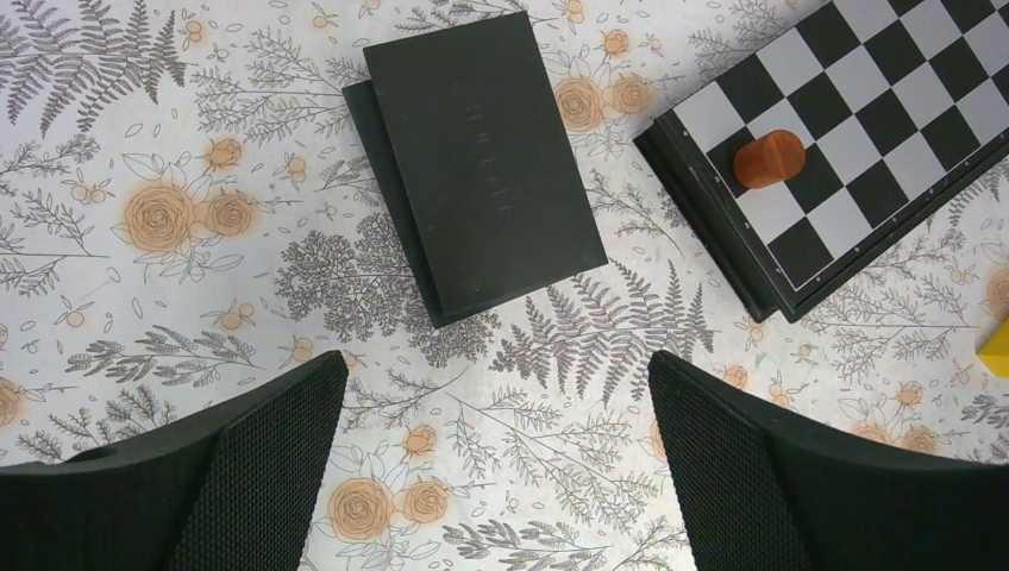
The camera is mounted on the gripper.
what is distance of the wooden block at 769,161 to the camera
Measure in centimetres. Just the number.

29.7

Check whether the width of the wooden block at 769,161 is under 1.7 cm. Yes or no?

no

